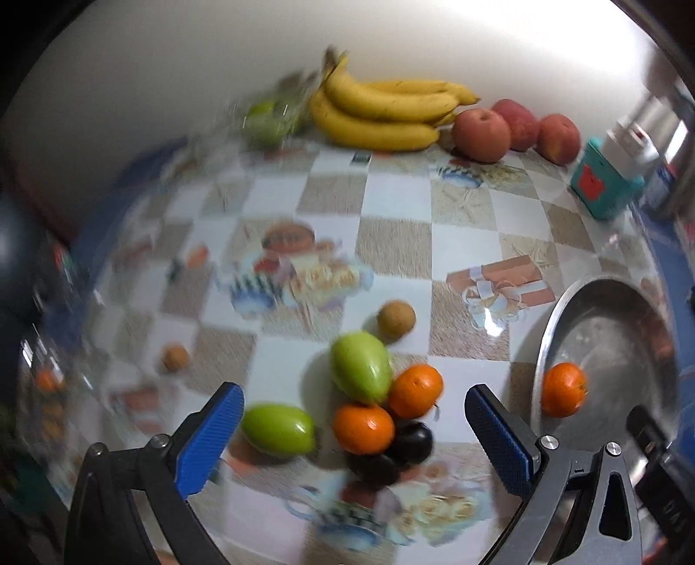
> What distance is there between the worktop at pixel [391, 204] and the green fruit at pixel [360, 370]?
approximately 171 millimeters
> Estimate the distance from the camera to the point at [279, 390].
approximately 189 millimeters
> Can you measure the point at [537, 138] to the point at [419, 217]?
approximately 250 millimeters
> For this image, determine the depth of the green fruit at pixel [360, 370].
approximately 150 millimeters
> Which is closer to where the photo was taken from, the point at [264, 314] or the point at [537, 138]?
the point at [264, 314]
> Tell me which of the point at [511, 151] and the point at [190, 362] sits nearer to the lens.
the point at [190, 362]
